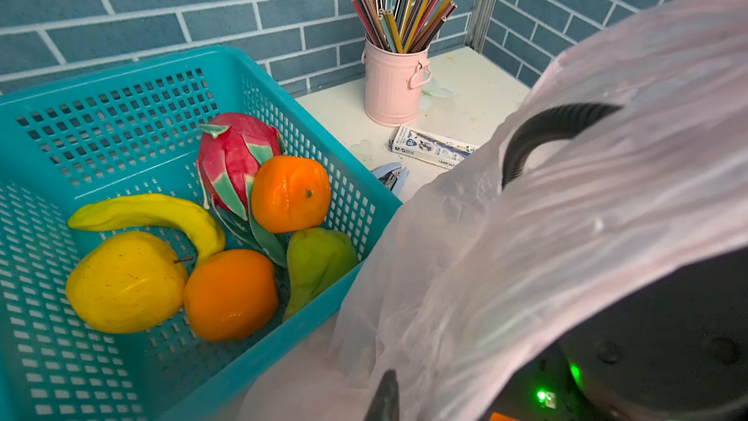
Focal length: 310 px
1. Tearing strips off a print of this image starting at its top, which of the pink pencil cup at 397,75 or the banana at 146,210 is torn away first?
the pink pencil cup
2. Which has fewer pixel columns between it and the image's left edge: the banana at 146,210 or the green fruit at 322,257?
the banana
3. One person says the green fruit at 322,257 is left of the banana at 146,210 in the camera view; another says right. Which word did the mistaken person use: right or left?
left
4. Moving the orange at 231,302 and the pink pencil cup at 397,75 only sideways so that one eclipses the other as seen from the camera, which gets eclipsed, the orange at 231,302 or the pink pencil cup at 397,75?
the pink pencil cup
5. If the robot turns its camera a little to the right, does the orange at 231,302 move toward the middle of the view?
no
6. To measure how far the orange at 231,302 is from the gripper, holding the tape's zero end at the orange at 231,302, which way would the tape run as seen from the camera, left or right?
right
